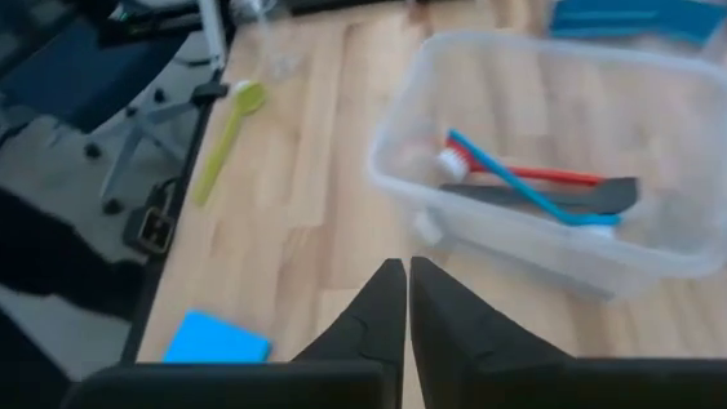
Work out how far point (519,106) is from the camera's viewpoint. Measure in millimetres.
Approximately 520 mm.

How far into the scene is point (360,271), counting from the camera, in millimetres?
Point (360,271) sits about 450 mm away.

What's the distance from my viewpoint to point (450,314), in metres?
It's 0.072 m away.

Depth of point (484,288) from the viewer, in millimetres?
Point (484,288) sits about 414 mm away.

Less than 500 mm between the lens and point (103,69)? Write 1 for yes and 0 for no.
0

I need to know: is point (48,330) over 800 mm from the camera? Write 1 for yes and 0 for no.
1

